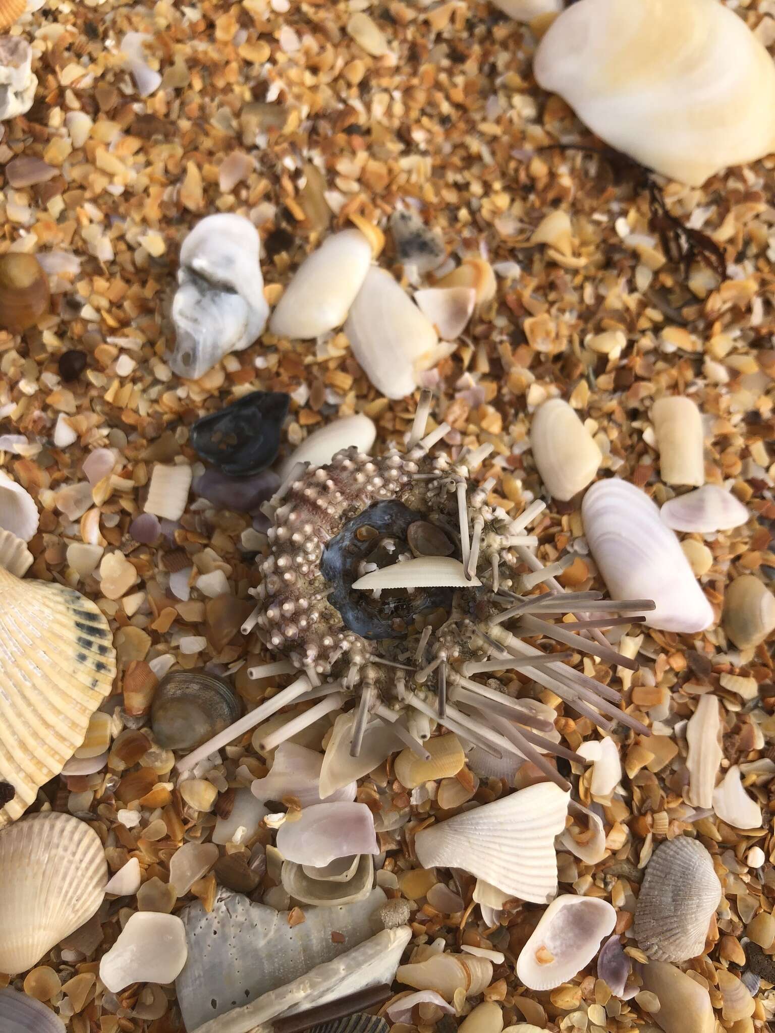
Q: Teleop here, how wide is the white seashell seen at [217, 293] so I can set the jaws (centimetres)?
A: 1.4 cm
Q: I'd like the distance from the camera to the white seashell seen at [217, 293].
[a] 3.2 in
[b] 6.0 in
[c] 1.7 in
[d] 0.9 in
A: b
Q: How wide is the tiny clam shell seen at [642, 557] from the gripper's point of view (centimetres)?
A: 1.2 cm
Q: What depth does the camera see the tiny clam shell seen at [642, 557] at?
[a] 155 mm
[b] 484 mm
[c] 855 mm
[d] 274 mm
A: a
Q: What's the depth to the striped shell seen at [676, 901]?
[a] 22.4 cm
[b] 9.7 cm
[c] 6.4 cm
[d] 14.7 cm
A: d
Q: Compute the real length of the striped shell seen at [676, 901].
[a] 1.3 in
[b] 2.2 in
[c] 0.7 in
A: c
